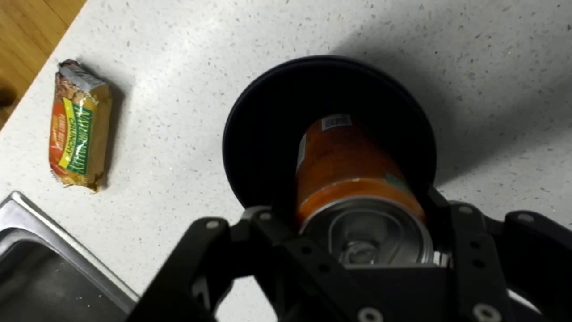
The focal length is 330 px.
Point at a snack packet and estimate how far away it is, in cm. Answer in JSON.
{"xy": [82, 97], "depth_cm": 24.1}
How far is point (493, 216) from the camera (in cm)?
24.1
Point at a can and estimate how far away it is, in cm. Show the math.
Position in the image: (358, 205)
Edges: (296, 191), (408, 187)
Span in pixels = √((408 - 296)² + (191 - 187)²) = 112 px
True span ≈ 4.8 cm
Depth = focal length × true span / span in pixels = 330 × 4.8 / 112 = 14.1 cm
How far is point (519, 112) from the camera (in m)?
0.207
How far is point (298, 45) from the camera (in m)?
0.217
